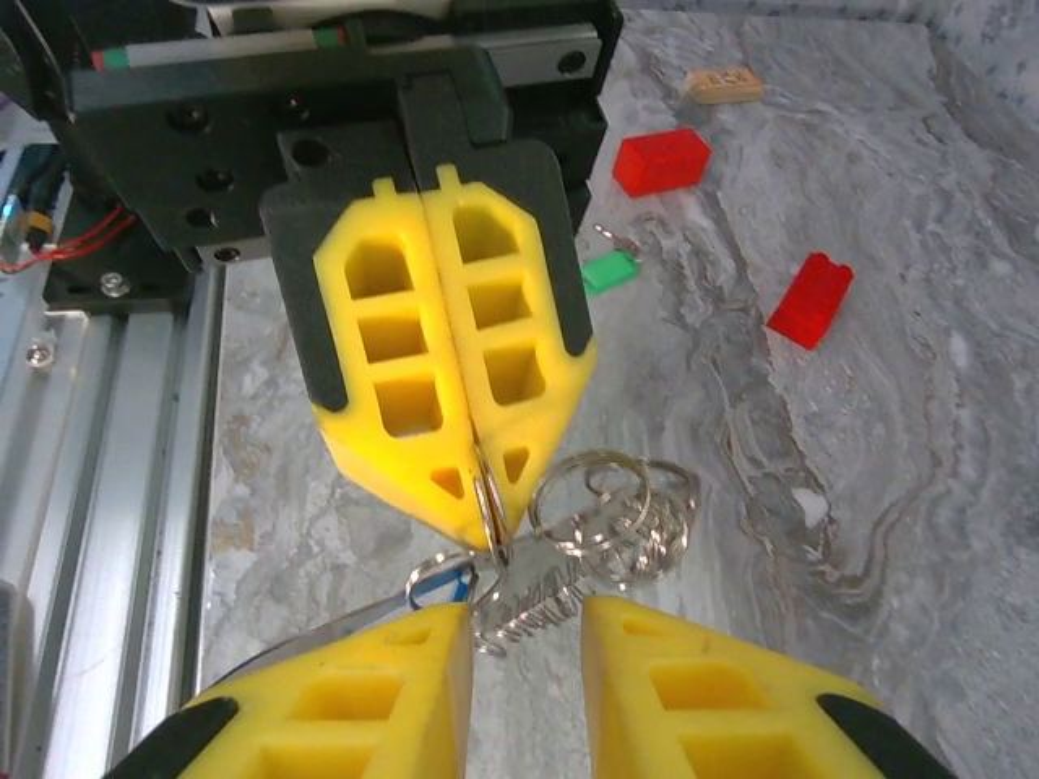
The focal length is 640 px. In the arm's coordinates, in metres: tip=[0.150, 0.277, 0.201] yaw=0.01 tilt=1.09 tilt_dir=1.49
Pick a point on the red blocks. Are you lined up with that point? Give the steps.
Red blocks: pixel (663, 159)
Spot straight below the gripper: (450, 771)
Error right in the image: about 0.124 m
Error up in the image: about 0.356 m
Image right, in the arm's axes = (cos(yaw), sin(yaw)) = (cos(0.01), sin(0.01)) = (1.000, 0.010)
Image up, in the arm's axes = (-sin(yaw), cos(yaw)) = (-0.010, 1.000)
Move = error right * image right + error up * image up = 0.124 * (1.000, 0.010) + 0.356 * (-0.010, 1.000) = (0.120, 0.357) m
Goal = tip + move = (0.150, 0.277) + (0.120, 0.357) = (0.270, 0.634) m
Length of the move = sqrt(0.120^2 + 0.357^2) = 0.377 m
Lined up (within 0.02 m)? 0.377 >= 0.02, so no
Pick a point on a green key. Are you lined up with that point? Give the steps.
Green key: pixel (609, 275)
Spot straight below the gripper: (450, 771)
Error right in the image: about 0.085 m
Error up in the image: about 0.267 m
Image right, in the arm's axes = (cos(yaw), sin(yaw)) = (cos(0.01), sin(0.01)) = (1.000, 0.010)
Image up, in the arm's axes = (-sin(yaw), cos(yaw)) = (-0.010, 1.000)
Move = error right * image right + error up * image up = 0.085 * (1.000, 0.010) + 0.267 * (-0.010, 1.000) = (0.082, 0.268) m
Goal = tip + move = (0.150, 0.277) + (0.082, 0.268) = (0.232, 0.545) m
Length of the move = sqrt(0.082^2 + 0.268^2) = 0.280 m
Lined up (within 0.02 m)? 0.280 >= 0.02, so no
